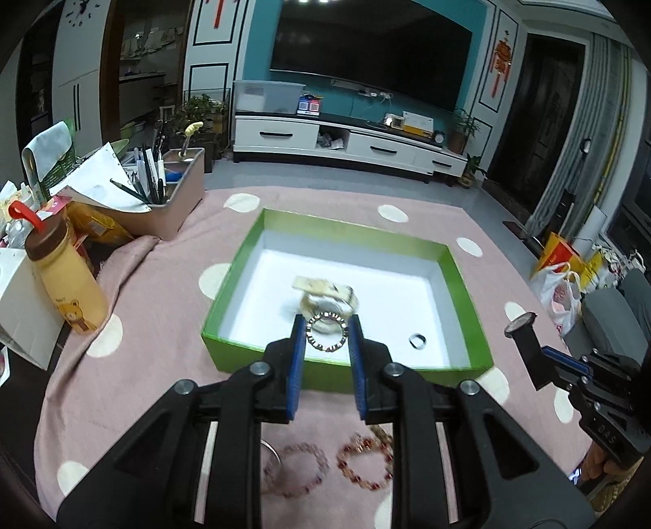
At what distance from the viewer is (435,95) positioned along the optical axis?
174.3 centimetres

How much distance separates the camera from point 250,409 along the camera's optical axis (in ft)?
0.20

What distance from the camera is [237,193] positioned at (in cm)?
48.5

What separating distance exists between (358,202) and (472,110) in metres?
2.38

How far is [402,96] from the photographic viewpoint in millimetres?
1788

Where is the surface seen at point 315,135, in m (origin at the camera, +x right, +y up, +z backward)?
(-0.072, 0.886, -1.662)

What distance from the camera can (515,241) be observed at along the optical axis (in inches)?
64.91

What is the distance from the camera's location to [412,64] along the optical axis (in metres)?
1.54

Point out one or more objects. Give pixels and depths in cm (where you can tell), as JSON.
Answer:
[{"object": "pink spotted cloth", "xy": [155, 285], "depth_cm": 28.1}, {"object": "green box", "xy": [465, 302], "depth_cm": 27.1}, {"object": "small beaded bracelet", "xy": [326, 335]}]

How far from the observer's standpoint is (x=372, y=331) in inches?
11.64

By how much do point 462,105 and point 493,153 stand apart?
0.78 metres

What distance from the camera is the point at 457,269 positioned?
0.30m

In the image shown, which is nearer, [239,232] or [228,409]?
[228,409]

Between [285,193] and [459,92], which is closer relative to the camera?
[285,193]

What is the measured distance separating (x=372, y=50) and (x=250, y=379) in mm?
2205

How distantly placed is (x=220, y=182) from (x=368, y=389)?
1.63 metres

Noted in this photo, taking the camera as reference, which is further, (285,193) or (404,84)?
(404,84)

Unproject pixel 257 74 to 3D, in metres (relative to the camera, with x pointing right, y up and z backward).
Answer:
(-0.528, 1.429, -1.514)
